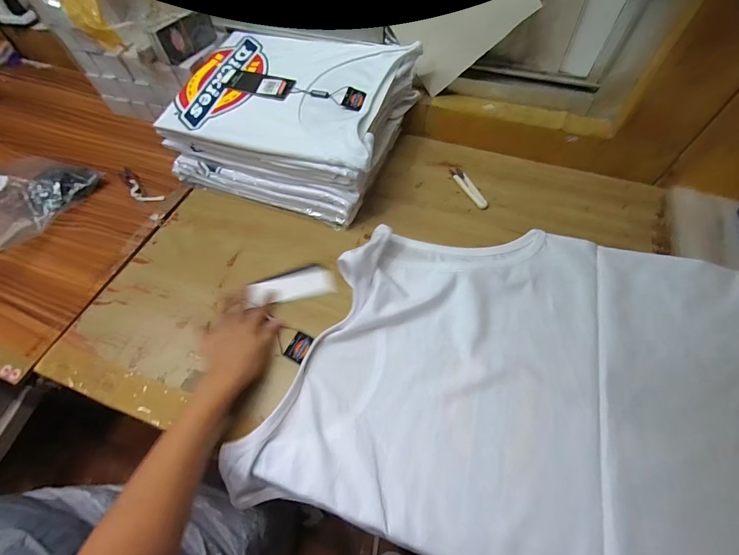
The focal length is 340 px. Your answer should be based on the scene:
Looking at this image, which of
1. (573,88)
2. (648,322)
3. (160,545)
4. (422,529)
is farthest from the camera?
(573,88)

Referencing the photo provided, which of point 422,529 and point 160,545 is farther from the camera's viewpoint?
point 422,529

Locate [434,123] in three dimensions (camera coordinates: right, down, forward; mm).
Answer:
(122, -288, 643)

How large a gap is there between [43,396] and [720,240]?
1.539 metres

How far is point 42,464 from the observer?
0.989 meters

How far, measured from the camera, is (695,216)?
540 millimetres

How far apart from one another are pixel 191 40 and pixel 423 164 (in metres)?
0.449

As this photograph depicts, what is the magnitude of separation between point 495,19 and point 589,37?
147 millimetres

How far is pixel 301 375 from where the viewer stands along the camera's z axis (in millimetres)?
424

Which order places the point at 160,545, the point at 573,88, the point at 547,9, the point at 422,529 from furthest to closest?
the point at 573,88 > the point at 547,9 > the point at 422,529 > the point at 160,545

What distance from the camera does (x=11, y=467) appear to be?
3.020 feet

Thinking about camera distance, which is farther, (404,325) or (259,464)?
(404,325)

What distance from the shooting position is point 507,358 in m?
0.435

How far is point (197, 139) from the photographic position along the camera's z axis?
0.540m

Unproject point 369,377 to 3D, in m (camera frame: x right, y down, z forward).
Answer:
(0.000, 0.124, 0.426)

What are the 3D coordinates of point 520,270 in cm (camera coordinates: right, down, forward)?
(21.9, -1.0, 49.9)

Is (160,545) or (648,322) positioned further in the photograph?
(648,322)

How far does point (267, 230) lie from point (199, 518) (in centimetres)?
65.3

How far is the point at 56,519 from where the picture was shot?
498mm

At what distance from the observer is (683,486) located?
1.174 feet

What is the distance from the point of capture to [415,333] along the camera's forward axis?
1.479 ft

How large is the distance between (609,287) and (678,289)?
86mm

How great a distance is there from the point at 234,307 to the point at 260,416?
0.501ft
